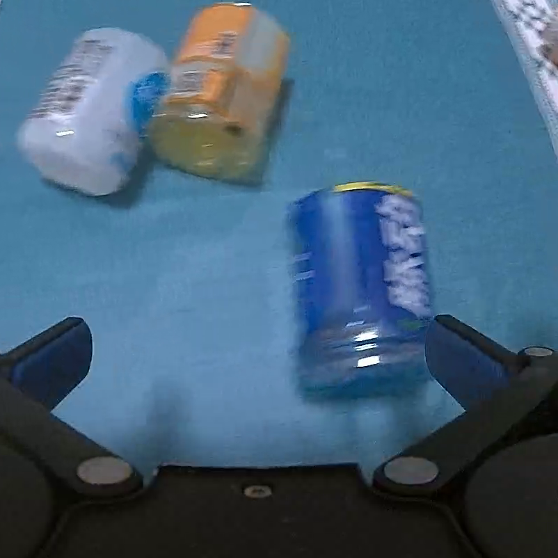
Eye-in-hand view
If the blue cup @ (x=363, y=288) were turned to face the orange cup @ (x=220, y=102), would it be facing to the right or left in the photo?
left
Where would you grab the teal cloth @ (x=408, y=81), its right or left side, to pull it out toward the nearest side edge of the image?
right
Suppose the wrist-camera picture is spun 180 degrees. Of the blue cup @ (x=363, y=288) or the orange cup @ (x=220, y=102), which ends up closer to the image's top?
the blue cup
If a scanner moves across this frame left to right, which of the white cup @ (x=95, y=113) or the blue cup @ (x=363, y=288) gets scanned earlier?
the white cup
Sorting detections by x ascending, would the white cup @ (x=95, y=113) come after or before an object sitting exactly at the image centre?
before
